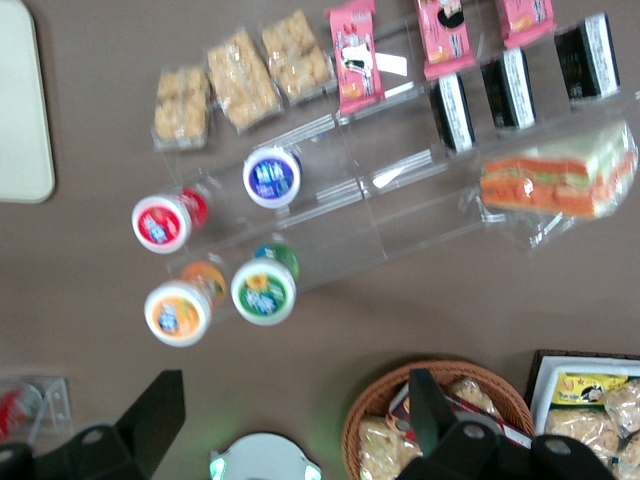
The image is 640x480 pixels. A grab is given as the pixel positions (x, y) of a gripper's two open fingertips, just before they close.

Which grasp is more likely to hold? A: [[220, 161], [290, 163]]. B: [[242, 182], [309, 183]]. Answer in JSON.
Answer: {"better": "B", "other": "finger_hits_object"}

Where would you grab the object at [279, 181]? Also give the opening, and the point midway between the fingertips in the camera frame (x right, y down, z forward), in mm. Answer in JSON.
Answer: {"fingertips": [[254, 143], [296, 207]], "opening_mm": 79, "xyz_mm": [-51, -68, 405]}

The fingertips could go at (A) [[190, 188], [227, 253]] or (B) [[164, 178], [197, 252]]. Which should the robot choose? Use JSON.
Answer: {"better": "B", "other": "slips"}

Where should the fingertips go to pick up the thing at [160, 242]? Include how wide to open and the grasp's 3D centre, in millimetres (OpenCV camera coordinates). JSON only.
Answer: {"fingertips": [[152, 186], [189, 251]], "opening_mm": 80, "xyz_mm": [-166, -23, 418]}

